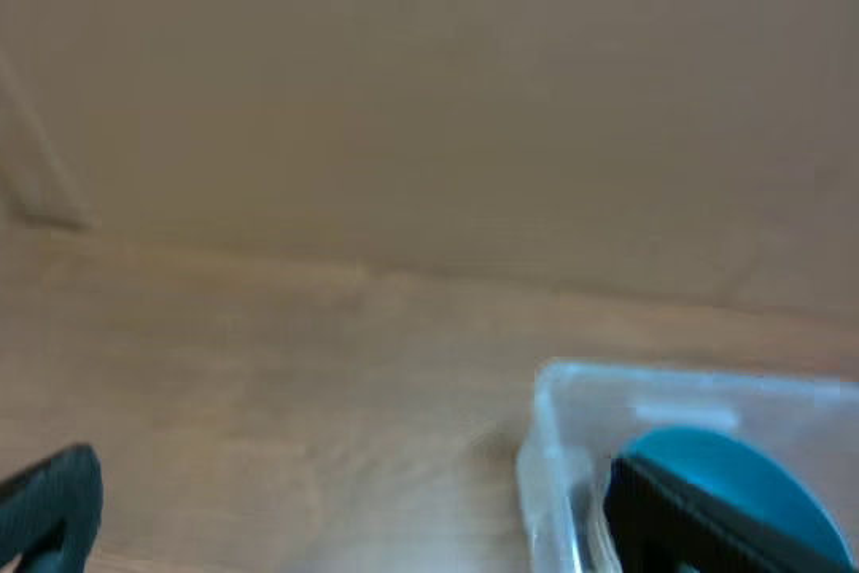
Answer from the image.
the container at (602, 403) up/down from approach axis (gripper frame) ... Down: 20.4cm
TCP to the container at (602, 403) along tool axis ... 27.5cm
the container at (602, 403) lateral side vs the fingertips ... Right
